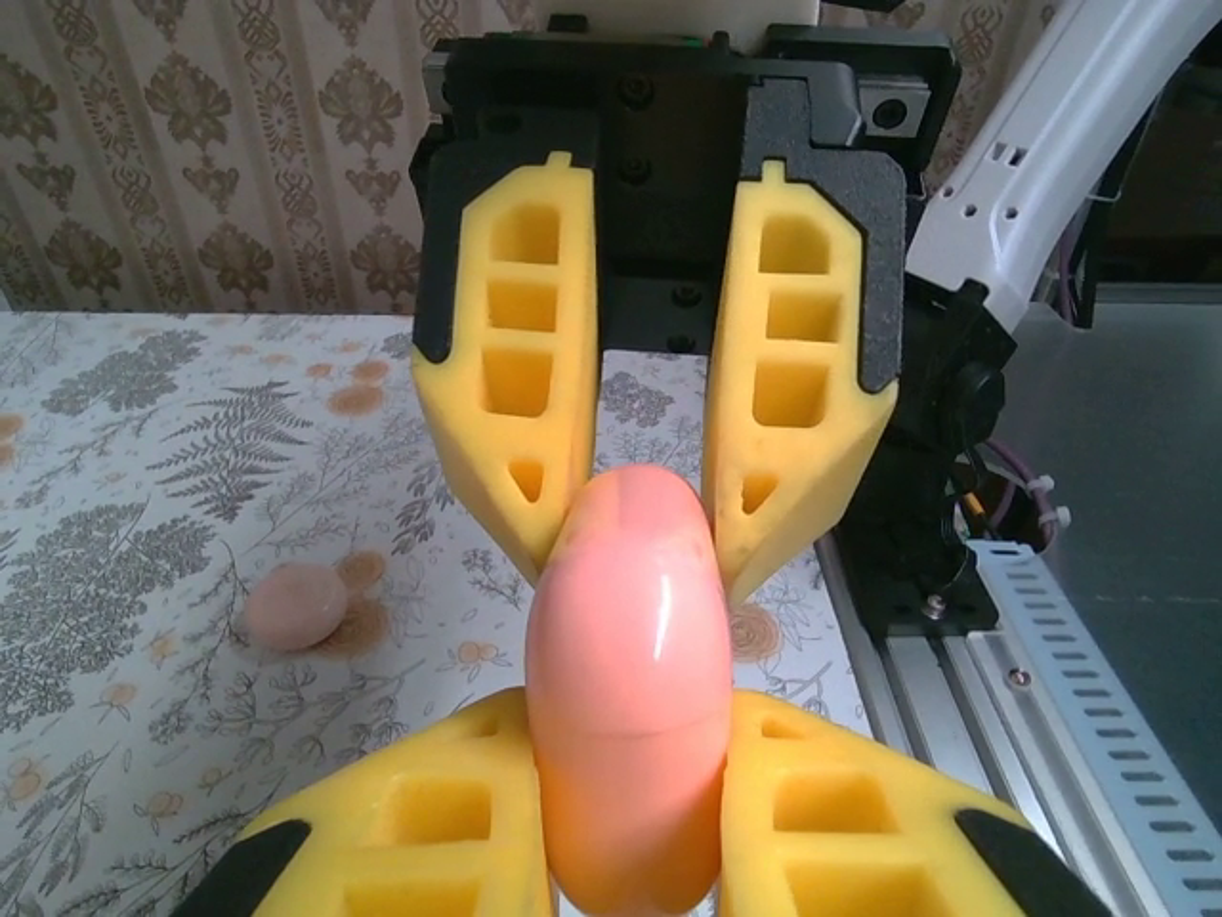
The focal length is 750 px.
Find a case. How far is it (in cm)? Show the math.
Location: (631, 690)
Endpoints: (526, 690), (732, 690)
Size in the image = 732 - 526 = 206 px
True size: about 2.0 cm
Depth = focal length * true size / size in the image = 750 * 2.0 / 206 = 7.3 cm
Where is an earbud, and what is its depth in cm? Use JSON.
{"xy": [296, 604], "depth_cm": 37.0}
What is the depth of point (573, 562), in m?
0.075
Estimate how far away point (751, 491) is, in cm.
10.5
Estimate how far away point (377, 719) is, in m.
0.341
